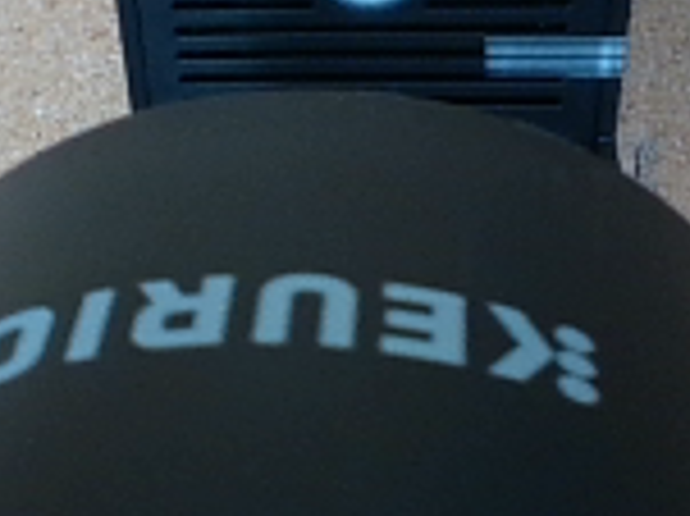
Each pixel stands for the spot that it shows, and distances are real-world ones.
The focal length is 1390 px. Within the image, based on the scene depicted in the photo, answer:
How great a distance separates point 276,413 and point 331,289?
1.6 cm

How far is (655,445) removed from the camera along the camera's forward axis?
11.8 centimetres

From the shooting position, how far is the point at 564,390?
4.64 inches

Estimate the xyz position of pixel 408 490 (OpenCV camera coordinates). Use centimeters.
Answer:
(0.5, 1.7, 10.4)

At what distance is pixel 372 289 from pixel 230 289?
1.2 cm

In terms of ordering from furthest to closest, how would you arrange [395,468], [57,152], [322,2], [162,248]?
[322,2]
[57,152]
[162,248]
[395,468]

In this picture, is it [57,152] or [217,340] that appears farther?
[57,152]

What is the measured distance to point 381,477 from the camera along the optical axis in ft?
0.342

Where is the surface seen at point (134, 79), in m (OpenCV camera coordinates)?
(-0.051, -0.043, 0.339)

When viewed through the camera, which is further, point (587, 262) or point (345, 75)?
point (345, 75)

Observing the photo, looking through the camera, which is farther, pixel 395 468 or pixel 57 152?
pixel 57 152

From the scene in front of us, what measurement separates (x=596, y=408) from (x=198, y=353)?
0.034m

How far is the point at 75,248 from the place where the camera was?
13.2cm

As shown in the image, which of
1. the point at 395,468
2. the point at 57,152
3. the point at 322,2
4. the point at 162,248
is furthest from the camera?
the point at 322,2

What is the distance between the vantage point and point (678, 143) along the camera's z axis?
37.8cm

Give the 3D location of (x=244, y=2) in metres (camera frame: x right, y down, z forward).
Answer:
(-0.023, -0.059, 0.326)

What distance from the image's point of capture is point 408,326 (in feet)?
0.388

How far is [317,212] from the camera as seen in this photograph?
13.0cm

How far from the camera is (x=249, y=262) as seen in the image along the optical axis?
0.124m

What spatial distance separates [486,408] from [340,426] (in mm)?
13

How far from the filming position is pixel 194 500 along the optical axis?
0.333ft

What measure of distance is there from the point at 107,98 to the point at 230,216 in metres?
0.256

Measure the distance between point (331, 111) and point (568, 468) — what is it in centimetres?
5.0
